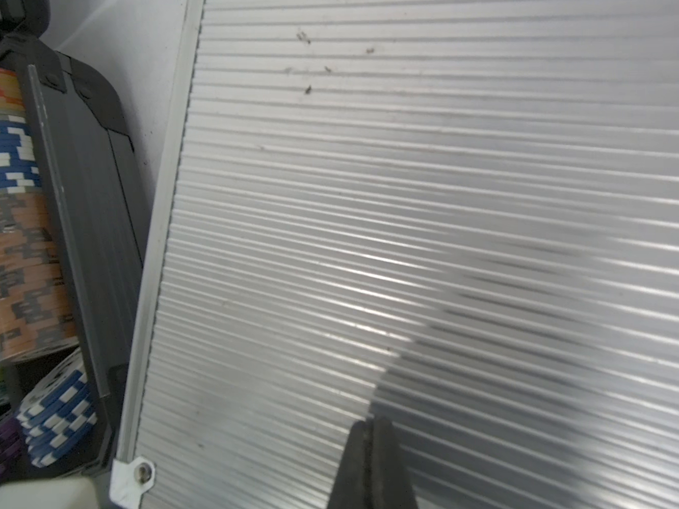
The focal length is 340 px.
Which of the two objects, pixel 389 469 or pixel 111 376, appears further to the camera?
pixel 111 376

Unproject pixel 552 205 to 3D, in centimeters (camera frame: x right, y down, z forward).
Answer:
(5.2, -1.1, 7.8)

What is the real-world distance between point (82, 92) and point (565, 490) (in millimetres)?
261

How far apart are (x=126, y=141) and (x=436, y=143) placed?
19.2cm

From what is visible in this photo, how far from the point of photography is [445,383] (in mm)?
89

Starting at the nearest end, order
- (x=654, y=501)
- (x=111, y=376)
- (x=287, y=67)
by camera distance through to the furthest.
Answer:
(x=654, y=501), (x=287, y=67), (x=111, y=376)

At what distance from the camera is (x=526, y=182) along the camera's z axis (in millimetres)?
81

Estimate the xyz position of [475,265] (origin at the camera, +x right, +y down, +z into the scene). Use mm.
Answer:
(36, 3, 86)

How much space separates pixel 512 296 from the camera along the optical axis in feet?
0.270

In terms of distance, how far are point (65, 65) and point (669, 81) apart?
259 mm

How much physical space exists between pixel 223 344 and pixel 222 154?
0.190ft

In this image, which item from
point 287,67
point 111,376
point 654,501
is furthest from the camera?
point 111,376

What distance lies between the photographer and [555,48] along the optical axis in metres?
0.078

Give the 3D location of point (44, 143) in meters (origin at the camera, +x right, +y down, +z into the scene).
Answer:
(-0.136, -0.049, 0.174)

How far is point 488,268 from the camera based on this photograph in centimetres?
8.5

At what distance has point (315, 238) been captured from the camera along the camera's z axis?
10.5 cm

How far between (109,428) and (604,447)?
0.174 m

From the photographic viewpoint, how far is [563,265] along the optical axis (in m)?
0.077

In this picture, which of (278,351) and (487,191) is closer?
(487,191)

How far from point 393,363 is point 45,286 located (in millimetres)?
161

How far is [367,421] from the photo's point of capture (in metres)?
0.093

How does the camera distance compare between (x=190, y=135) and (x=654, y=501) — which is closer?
(x=654, y=501)

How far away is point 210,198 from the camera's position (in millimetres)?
118
